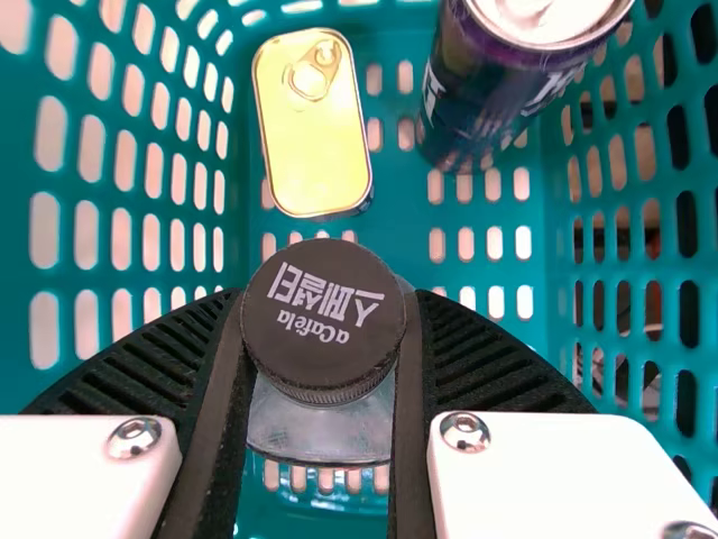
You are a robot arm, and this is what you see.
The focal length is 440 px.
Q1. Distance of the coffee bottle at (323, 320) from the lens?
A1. 104 millimetres, roughly.

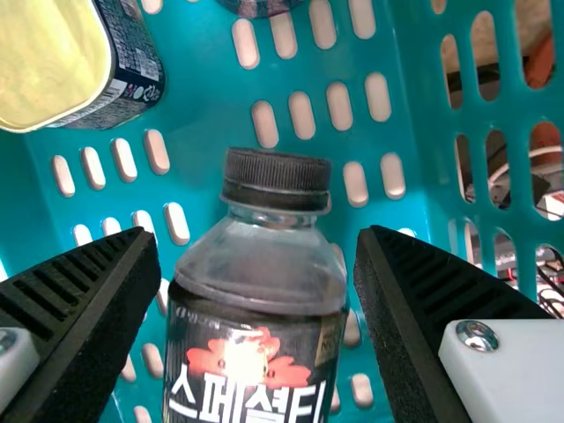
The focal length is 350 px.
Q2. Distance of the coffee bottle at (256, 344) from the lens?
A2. 106 millimetres, roughly.

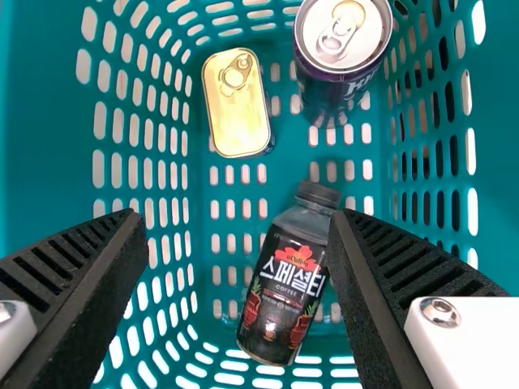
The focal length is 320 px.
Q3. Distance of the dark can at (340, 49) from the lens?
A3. 181 millimetres, roughly.

